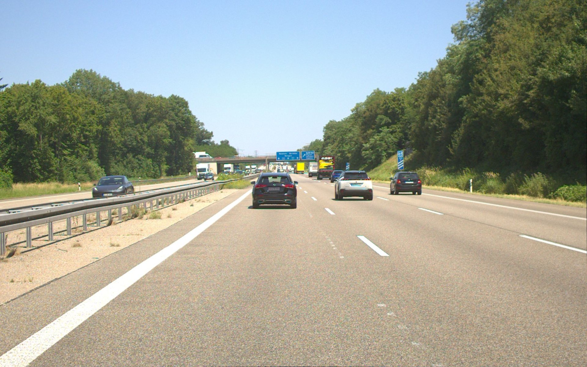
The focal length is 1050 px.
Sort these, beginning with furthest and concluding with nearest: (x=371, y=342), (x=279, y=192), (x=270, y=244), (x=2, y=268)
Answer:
(x=279, y=192)
(x=270, y=244)
(x=2, y=268)
(x=371, y=342)

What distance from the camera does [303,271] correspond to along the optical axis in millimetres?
16275

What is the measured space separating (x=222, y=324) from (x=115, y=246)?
1174cm

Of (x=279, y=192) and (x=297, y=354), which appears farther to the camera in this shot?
(x=279, y=192)

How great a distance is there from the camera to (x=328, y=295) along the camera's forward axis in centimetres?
1330

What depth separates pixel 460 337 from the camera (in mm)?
9816

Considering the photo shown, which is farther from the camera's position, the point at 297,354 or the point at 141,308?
the point at 141,308

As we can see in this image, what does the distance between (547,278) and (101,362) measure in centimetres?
861

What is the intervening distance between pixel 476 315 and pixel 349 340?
2269mm

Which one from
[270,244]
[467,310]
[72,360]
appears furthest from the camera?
[270,244]

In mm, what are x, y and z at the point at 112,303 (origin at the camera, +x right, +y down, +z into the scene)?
(-2111, 1444, 12350)

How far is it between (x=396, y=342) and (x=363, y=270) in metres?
6.99

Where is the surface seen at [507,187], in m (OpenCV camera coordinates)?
(14.51, 0.49, 70.52)

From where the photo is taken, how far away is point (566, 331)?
33.8ft

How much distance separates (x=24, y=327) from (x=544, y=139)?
6480cm

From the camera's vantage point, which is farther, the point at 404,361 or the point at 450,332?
the point at 450,332

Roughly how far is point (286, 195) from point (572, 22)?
1547 inches

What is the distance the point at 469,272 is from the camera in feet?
53.5

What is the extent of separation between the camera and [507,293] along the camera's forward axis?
13436mm

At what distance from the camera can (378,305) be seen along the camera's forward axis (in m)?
12.2

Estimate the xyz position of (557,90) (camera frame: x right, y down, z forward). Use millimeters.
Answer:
(16107, -5374, 63431)

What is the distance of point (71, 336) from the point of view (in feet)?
32.6

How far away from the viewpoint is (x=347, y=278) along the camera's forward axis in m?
15.3
